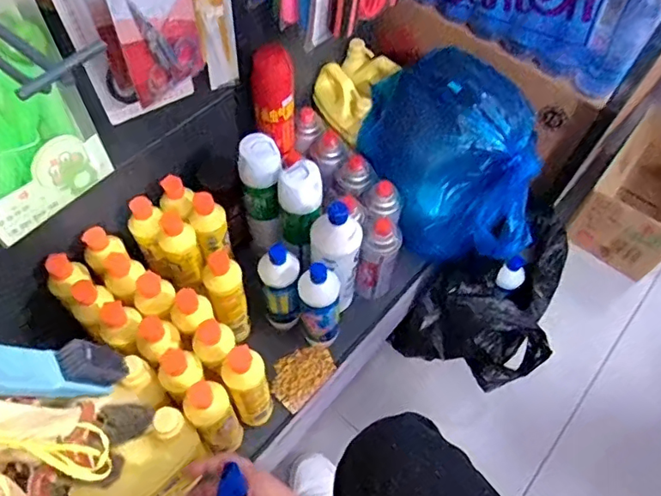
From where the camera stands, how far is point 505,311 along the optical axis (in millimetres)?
898

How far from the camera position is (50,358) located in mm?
413

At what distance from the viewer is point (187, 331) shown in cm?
70.7

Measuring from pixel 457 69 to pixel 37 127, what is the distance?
0.60 m

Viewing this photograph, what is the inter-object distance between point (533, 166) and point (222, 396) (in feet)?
1.88

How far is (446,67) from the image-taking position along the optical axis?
807 mm

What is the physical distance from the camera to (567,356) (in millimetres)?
1324

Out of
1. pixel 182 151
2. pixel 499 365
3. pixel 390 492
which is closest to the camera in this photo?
pixel 390 492

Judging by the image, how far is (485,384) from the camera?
923mm

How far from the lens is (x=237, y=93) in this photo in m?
0.80

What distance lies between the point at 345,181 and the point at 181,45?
451 mm

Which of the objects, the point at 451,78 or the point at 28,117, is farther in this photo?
the point at 451,78

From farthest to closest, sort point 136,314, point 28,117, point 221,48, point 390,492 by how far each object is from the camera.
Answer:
point 136,314
point 221,48
point 390,492
point 28,117

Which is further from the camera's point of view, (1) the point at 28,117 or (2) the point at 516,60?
(2) the point at 516,60

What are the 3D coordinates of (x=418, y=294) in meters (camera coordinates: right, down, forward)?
(0.153, 0.081, 0.928)

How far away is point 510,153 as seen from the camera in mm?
785

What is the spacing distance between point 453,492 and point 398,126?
53.9 centimetres

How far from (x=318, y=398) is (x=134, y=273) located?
346mm

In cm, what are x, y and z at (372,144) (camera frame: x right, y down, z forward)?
(6.9, -16.7, 86.3)

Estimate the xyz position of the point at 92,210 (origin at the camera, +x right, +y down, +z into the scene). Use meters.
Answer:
(-0.335, -0.053, 0.752)

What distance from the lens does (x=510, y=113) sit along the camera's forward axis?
2.643 ft

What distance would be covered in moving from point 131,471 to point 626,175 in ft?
4.00

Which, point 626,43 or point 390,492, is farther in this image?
point 626,43
